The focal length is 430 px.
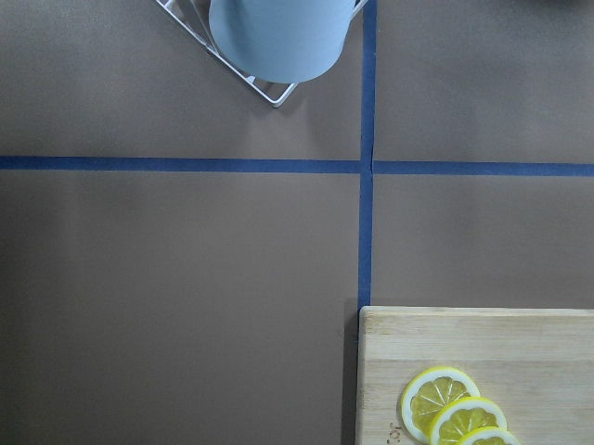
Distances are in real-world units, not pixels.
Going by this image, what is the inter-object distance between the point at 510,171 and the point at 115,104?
0.300 metres

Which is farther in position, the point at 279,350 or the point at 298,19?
the point at 279,350

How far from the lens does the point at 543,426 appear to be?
323mm

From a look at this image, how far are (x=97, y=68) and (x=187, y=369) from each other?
0.770ft

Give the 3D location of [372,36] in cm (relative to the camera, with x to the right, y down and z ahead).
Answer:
(5.6, -14.0, 32.1)

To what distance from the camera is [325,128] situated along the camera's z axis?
323 millimetres

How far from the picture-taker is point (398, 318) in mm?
317

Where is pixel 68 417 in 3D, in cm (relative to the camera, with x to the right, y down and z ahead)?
(-17.5, 14.7, 32.8)

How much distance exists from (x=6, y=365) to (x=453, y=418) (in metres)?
0.335

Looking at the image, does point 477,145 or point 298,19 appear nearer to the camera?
point 298,19

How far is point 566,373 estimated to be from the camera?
0.321 metres

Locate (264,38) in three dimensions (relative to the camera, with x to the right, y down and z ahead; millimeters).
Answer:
(-16, -88, 203)

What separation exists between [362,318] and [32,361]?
0.823 ft

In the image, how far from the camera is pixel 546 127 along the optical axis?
327mm

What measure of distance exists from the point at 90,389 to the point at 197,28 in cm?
28.2

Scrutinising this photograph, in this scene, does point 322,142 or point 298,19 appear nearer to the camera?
point 298,19

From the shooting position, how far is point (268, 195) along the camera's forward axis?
0.325 meters

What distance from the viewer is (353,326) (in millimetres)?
331

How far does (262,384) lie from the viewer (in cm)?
33.1

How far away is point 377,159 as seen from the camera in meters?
0.325

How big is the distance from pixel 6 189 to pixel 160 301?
0.461 ft
